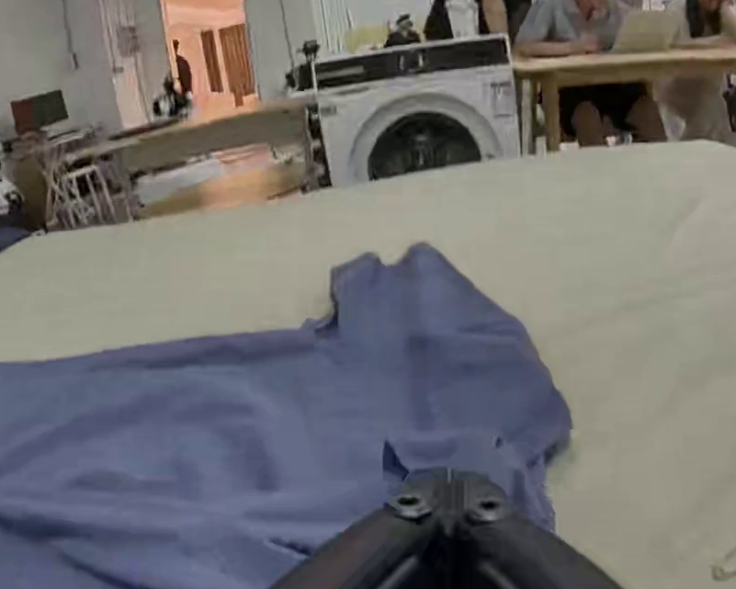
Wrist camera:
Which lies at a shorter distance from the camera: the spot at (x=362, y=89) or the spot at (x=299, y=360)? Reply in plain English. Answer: The nearer one is the spot at (x=299, y=360).
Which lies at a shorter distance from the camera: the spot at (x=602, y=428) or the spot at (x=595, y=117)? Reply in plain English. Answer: The nearer one is the spot at (x=602, y=428).
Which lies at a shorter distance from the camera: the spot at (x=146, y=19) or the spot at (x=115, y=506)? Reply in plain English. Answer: The nearer one is the spot at (x=115, y=506).
